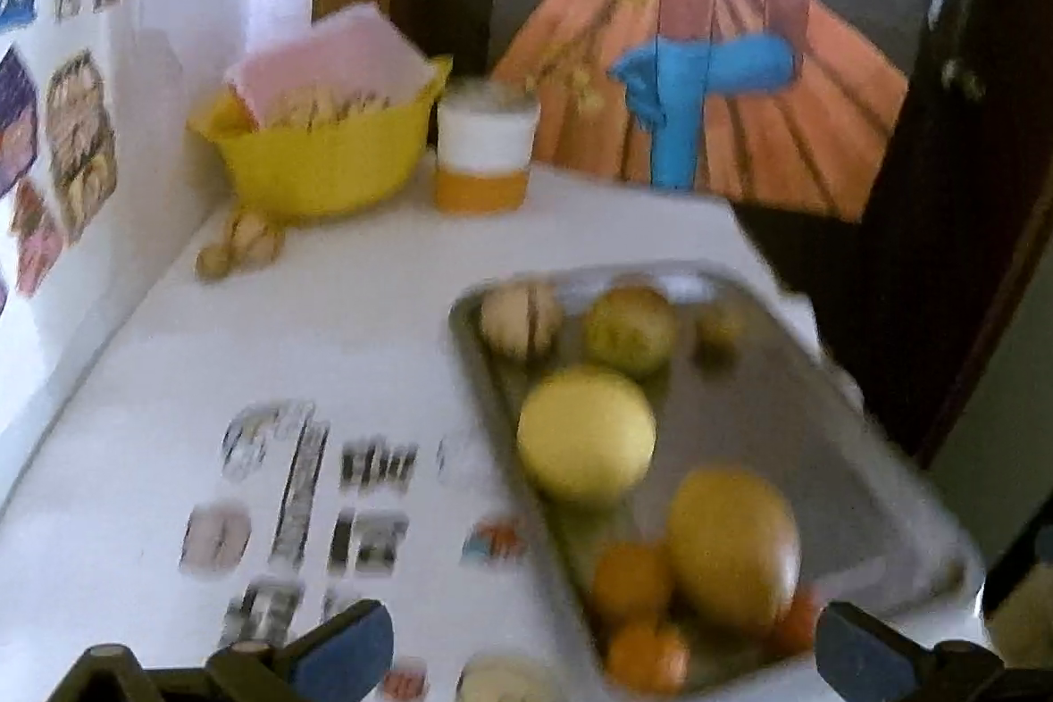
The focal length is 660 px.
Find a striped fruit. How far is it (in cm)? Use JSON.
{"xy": [521, 321], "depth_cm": 36.5}
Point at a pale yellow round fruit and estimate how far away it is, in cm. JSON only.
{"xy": [588, 437], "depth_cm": 28.1}
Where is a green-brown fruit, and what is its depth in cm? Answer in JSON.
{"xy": [630, 330], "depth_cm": 35.1}
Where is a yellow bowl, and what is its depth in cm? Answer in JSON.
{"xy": [322, 158], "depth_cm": 41.7}
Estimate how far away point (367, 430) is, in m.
0.321
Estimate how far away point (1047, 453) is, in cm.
74.3
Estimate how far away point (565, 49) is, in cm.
74.0
